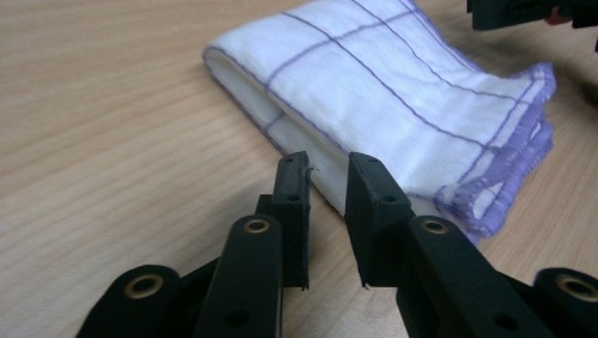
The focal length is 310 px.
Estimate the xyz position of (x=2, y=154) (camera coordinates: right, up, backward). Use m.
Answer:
(-0.106, 0.005, -0.108)

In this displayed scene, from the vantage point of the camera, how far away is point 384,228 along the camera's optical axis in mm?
74

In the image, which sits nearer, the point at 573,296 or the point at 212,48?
the point at 573,296

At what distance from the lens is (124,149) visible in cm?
12.0

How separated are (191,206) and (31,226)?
0.05m

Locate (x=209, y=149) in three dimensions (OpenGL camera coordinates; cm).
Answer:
(-3.8, 0.8, -12.9)

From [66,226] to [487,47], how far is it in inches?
11.39

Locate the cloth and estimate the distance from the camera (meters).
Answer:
(395, 92), 0.140 meters

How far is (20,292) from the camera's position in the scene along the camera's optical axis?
0.289ft

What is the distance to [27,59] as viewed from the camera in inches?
5.22

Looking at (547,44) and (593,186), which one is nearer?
(593,186)

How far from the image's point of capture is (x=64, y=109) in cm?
12.4

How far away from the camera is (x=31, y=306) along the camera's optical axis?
0.286 feet

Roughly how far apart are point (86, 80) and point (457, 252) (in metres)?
0.15

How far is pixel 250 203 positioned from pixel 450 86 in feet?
0.40

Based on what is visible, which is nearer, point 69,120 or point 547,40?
point 69,120

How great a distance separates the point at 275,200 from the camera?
0.251ft

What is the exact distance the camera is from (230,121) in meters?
0.14
